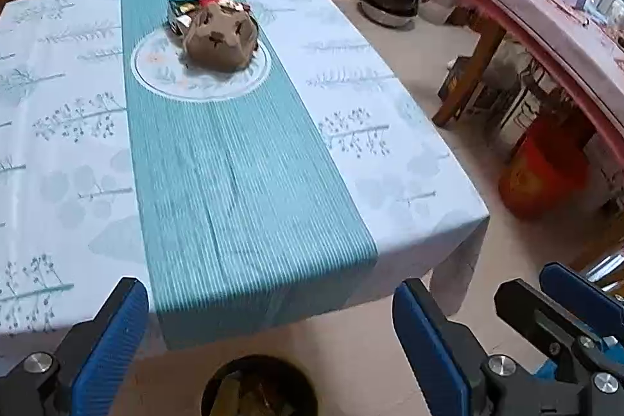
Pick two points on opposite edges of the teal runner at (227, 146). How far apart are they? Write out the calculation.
Actual span: about 22.2 cm
Opposite edges: (133, 168), (315, 126)
Span in pixels = sqrt((315 - 133)^2 + (168 - 126)^2) = 187 px
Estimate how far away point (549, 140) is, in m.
1.23
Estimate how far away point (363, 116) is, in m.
0.51
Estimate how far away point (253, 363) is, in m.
0.73
